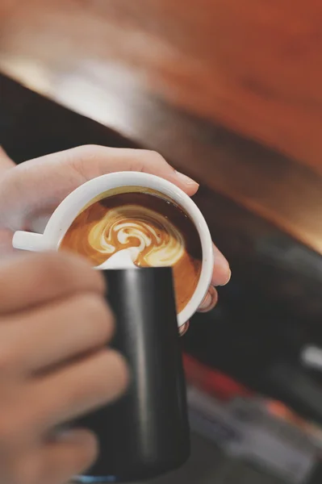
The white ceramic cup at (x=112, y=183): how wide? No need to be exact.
Probably around 10 cm.
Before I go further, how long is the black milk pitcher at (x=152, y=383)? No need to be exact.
About 10 cm, I think.
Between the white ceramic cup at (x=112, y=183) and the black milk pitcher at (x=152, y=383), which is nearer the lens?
The black milk pitcher is closer.
